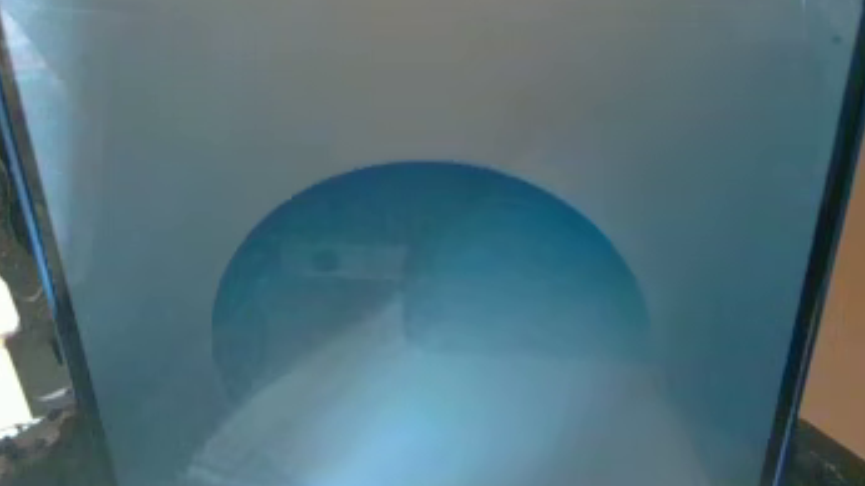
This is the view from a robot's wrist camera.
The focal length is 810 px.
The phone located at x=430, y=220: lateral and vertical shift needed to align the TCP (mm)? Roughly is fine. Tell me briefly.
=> Adjust 1 mm to the left and 36 mm up.
